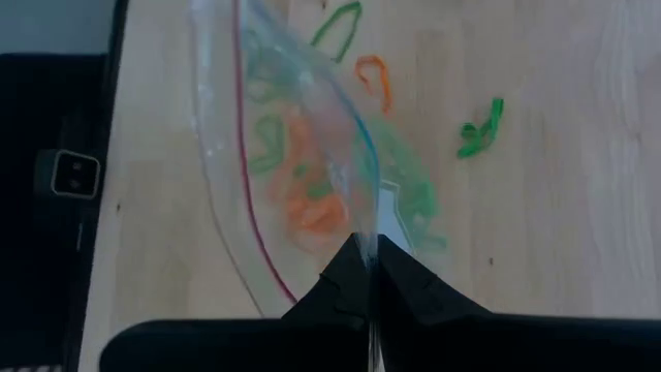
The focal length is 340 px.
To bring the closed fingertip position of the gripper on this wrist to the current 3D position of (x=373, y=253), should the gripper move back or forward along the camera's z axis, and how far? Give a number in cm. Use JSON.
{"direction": "back", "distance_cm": 2.5}

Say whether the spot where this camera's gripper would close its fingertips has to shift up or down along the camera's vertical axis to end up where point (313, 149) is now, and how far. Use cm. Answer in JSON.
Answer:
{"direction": "up", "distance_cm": 5.6}

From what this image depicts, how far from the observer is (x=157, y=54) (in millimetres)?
374

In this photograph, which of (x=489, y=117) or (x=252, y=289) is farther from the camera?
(x=252, y=289)

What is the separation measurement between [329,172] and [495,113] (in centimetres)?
15.3

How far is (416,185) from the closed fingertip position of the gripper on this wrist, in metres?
0.195

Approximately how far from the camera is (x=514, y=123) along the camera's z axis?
28.2 centimetres

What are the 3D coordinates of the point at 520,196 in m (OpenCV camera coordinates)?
(0.154, 0.007, 0.273)

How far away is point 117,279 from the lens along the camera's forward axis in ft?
1.122

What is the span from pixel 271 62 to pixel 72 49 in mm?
259

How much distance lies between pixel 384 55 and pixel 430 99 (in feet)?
0.204

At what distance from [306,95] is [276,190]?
0.330 ft

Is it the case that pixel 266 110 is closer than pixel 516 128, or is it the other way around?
pixel 516 128

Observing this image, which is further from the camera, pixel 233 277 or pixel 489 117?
pixel 233 277

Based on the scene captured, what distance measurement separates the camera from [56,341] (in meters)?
0.346

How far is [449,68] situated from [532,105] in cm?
7.7

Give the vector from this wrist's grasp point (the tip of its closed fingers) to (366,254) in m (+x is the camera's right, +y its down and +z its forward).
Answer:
(-0.002, -0.002, -0.026)

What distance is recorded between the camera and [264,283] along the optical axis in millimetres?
308

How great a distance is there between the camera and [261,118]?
33.8 cm

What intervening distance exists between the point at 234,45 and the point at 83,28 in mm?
209

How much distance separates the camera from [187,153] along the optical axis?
1.137ft

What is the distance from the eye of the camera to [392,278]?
7.1 centimetres

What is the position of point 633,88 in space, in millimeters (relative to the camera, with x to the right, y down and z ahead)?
(243, -80, 267)

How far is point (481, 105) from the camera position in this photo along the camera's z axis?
0.290 meters

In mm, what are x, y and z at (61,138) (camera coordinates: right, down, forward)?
(-276, -50, 336)
